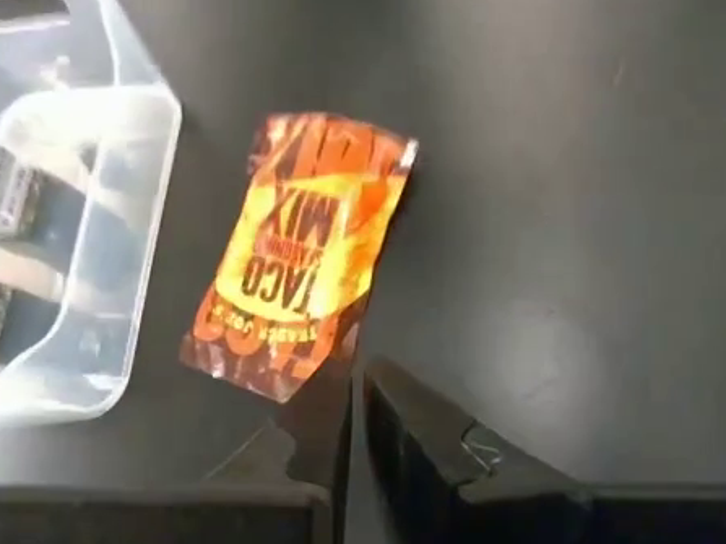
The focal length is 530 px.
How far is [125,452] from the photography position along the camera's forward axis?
0.227 m

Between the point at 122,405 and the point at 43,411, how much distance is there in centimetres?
3.5

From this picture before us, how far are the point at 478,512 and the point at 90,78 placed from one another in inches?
12.15

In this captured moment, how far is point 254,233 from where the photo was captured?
0.227m

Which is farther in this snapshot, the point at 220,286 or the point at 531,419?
the point at 220,286

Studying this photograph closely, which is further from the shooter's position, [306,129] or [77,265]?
[306,129]

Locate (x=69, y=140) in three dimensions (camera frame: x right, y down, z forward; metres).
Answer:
(-0.166, -0.074, 0.282)

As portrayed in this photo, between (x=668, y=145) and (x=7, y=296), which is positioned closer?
(x=668, y=145)

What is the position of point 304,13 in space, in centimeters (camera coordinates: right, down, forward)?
(-3.2, -13.7, 28.0)

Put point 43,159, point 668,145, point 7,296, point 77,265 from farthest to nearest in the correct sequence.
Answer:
point 43,159 → point 7,296 → point 668,145 → point 77,265

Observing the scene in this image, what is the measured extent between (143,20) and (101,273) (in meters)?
0.176

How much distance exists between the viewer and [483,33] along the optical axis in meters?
0.257

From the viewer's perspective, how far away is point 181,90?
11.05 inches

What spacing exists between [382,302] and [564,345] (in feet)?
0.238

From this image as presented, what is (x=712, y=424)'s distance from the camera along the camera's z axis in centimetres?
19.5

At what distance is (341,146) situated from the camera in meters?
0.225

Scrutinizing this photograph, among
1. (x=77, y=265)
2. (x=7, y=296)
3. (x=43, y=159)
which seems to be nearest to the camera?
(x=77, y=265)

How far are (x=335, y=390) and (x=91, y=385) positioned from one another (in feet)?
0.562

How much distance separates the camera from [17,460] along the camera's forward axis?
0.235 m

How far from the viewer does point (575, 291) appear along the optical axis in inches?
8.47

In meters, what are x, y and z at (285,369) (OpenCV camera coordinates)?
(-0.033, 0.041, 0.217)

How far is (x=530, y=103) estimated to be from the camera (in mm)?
242

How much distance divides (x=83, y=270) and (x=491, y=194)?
171mm
